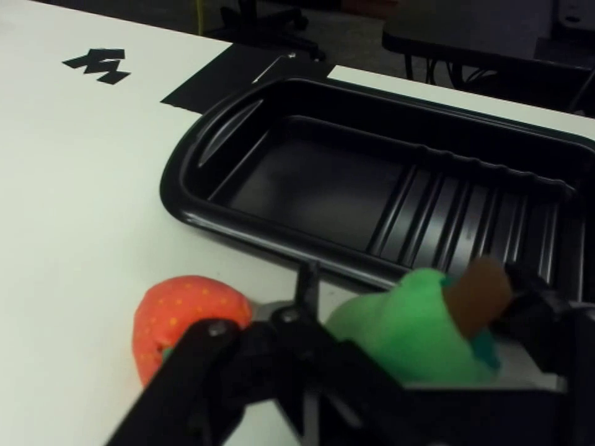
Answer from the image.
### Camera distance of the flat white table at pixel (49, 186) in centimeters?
28.6

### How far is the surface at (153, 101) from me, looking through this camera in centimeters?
34.6

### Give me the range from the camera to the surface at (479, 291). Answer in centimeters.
12.6

